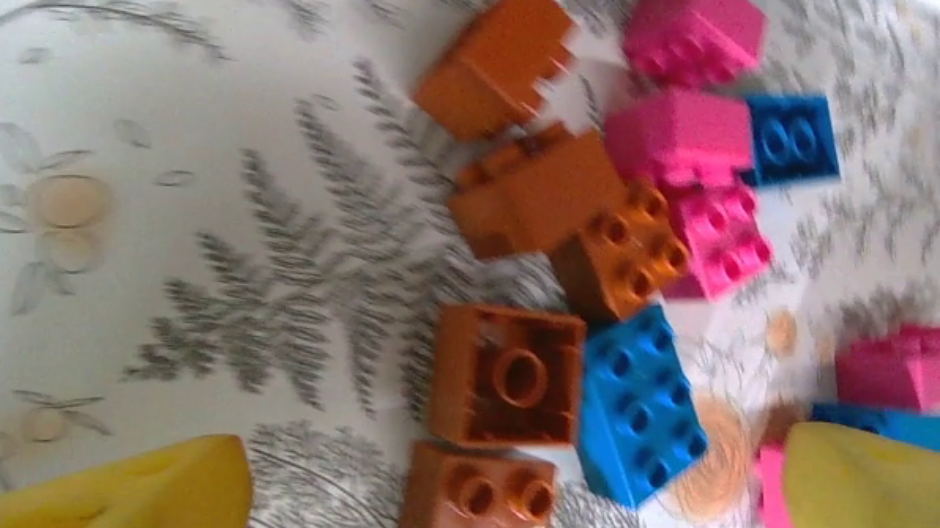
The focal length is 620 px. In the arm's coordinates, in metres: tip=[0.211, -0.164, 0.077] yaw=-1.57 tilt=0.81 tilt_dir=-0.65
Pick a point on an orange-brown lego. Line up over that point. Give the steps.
Orange-brown lego: pixel (475, 517)
Where the gripper would land: (369, 416)
Error right in the picture ~ 0.016 m
Error up in the picture ~ -0.021 m
Picture right, in the arm's axes = (cos(yaw), sin(yaw)) = (cos(-1.57), sin(-1.57)) = (0.001, -1.000)
Picture up, in the arm's axes = (-sin(yaw), cos(yaw)) = (1.000, 0.001)
Move = error right * picture right + error up * picture up = 0.016 * (0.001, -1.000) + (-0.021) * (1.000, 0.001) = (-0.021, -0.016) m
Target = tip + move = (0.211, -0.164) + (-0.021, -0.016) = (0.190, -0.180) m
Length of the move = sqrt((-0.021)**2 + (-0.016)**2) = 0.026 m
Lined up already (within 0.02 m)? 0.026 >= 0.02, so no
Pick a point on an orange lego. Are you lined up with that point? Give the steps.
Orange lego: pixel (478, 92)
Where the gripper would land: (369, 416)
Error right in the picture ~ 0.014 m
Error up in the picture ~ 0.075 m
Picture right, in the arm's axes = (cos(yaw), sin(yaw)) = (cos(-1.57), sin(-1.57)) = (0.001, -1.000)
Picture up, in the arm's axes = (-sin(yaw), cos(yaw)) = (1.000, 0.001)
Move = error right * picture right + error up * picture up = 0.014 * (0.001, -1.000) + 0.075 * (1.000, 0.001) = (0.075, -0.014) m
Target = tip + move = (0.211, -0.164) + (0.075, -0.014) = (0.286, -0.178) m
Length of the move = sqrt(0.075**2 + (-0.014)**2) = 0.076 m
Lined up (within 0.02 m)? 0.076 >= 0.02, so no
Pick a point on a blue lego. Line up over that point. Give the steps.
Blue lego: pixel (641, 431)
Where the gripper would land: (369, 416)
Error right in the picture ~ 0.066 m
Error up in the picture ~ -0.007 m
Picture right, in the arm's axes = (cos(yaw), sin(yaw)) = (cos(-1.57), sin(-1.57)) = (0.001, -1.000)
Picture up, in the arm's axes = (-sin(yaw), cos(yaw)) = (1.000, 0.001)
Move = error right * picture right + error up * picture up = 0.066 * (0.001, -1.000) + (-0.007) * (1.000, 0.001) = (-0.007, -0.066) m
Target = tip + move = (0.211, -0.164) + (-0.007, -0.066) = (0.204, -0.230) m
Length of the move = sqrt((-0.007)**2 + (-0.066)**2) = 0.066 m
Lined up already (within 0.02 m)? 0.066 >= 0.02, so no
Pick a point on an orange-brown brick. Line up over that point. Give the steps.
Orange-brown brick: pixel (626, 254)
Where the gripper would land: (369, 416)
Error right in the picture ~ 0.064 m
Error up in the picture ~ 0.040 m
Picture right, in the arm's axes = (cos(yaw), sin(yaw)) = (cos(-1.57), sin(-1.57)) = (0.001, -1.000)
Picture up, in the arm's axes = (-sin(yaw), cos(yaw)) = (1.000, 0.001)
Move = error right * picture right + error up * picture up = 0.064 * (0.001, -1.000) + 0.040 * (1.000, 0.001) = (0.040, -0.064) m
Target = tip + move = (0.211, -0.164) + (0.040, -0.064) = (0.251, -0.228) m
Length of the move = sqrt(0.040**2 + (-0.064)**2) = 0.075 m
Lined up already (within 0.02 m)? 0.075 >= 0.02, so no
